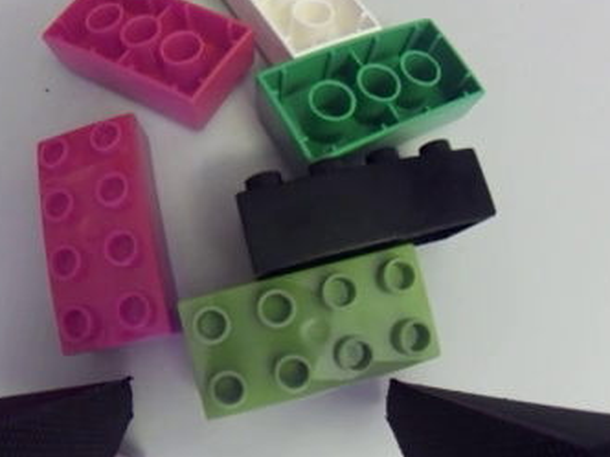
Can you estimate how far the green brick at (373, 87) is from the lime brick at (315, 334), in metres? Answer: around 0.074 metres
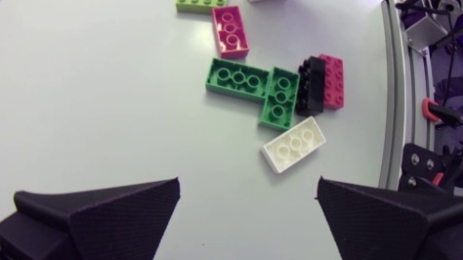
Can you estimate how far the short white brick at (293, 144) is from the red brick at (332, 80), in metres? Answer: around 0.092 metres
